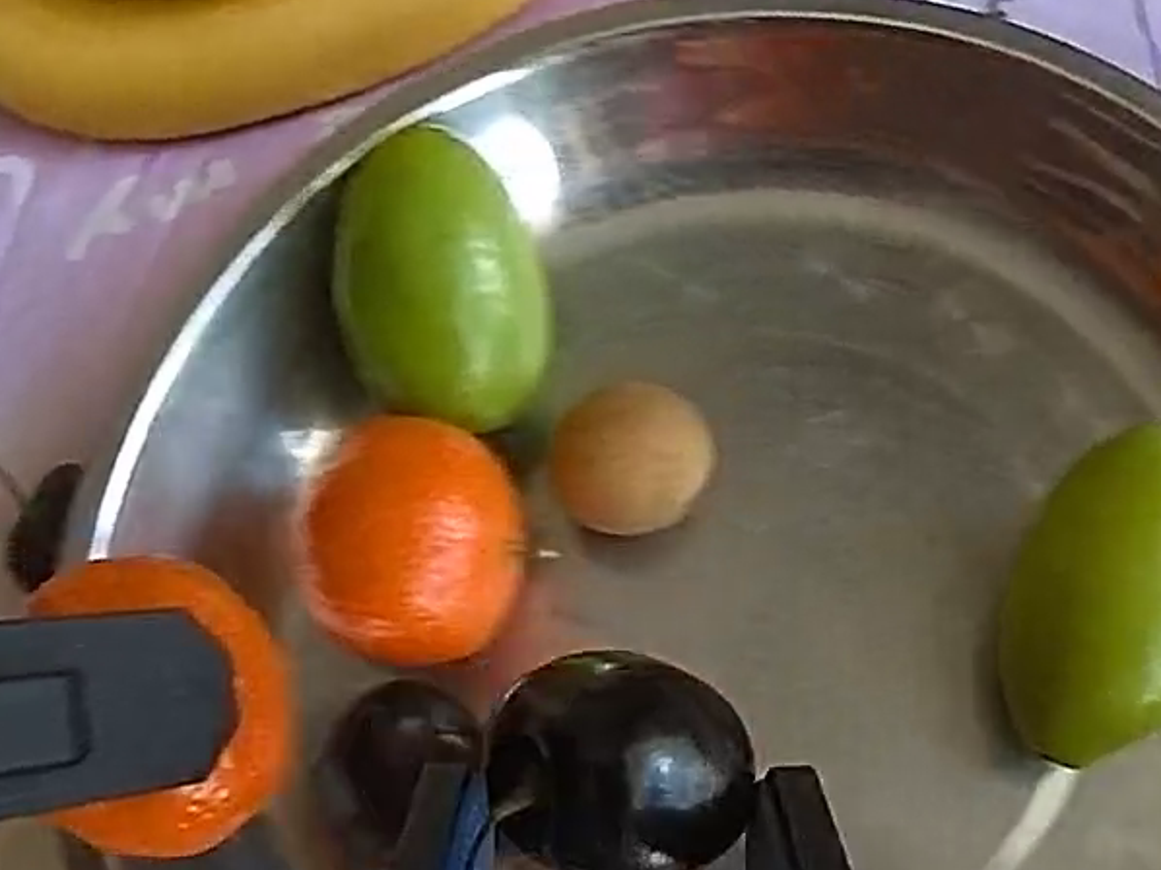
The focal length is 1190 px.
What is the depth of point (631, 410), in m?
0.200
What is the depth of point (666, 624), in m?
0.207
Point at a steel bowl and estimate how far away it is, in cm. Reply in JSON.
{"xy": [923, 251], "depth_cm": 22.6}
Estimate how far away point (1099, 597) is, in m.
0.166
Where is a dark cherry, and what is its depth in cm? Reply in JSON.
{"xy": [620, 768], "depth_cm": 11.2}
